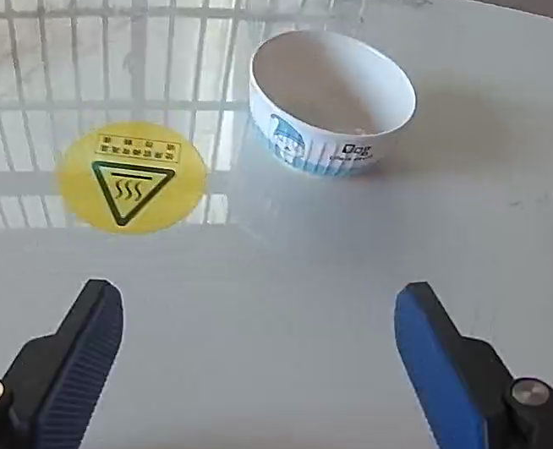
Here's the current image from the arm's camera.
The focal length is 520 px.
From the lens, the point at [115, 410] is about 23.6cm away.
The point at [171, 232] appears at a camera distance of 30.6cm.
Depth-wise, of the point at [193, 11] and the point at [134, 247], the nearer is the point at [134, 247].
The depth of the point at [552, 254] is 35.1cm.
